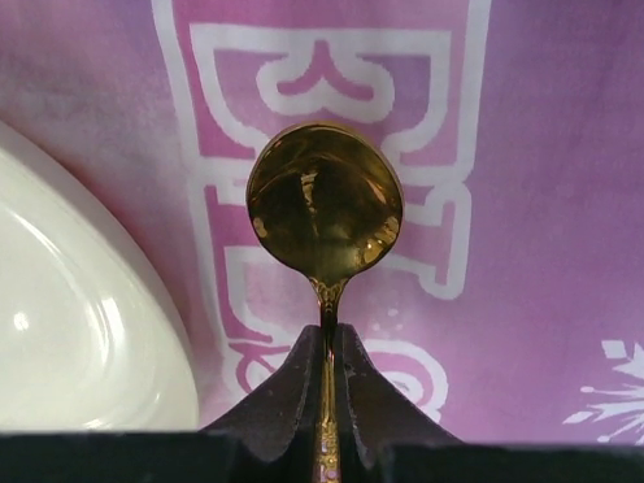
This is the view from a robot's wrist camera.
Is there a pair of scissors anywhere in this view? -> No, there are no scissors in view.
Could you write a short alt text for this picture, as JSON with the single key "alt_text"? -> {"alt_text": "A gripper with dark fingers holds a gold spoon above a purple printed cloth, beside a white dish."}
Is the placemat at (577, 207) nearer than 8 cm to the camera or not? -> no
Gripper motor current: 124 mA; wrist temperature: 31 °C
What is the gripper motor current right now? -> The gripper motor current is 124 mA.
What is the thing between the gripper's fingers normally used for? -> It is a spoon, normally used for eating, stirring or scooping food.
Quick one: depth of the plate at (46, 323), in cm? -> Depth: 17.1 cm.
What's the depth of the point at (103, 216) in this frame, in cm? -> Maybe 13.3 cm.
the depth at the spoon at (323, 200), in cm? -> Roughly 11.8 cm.
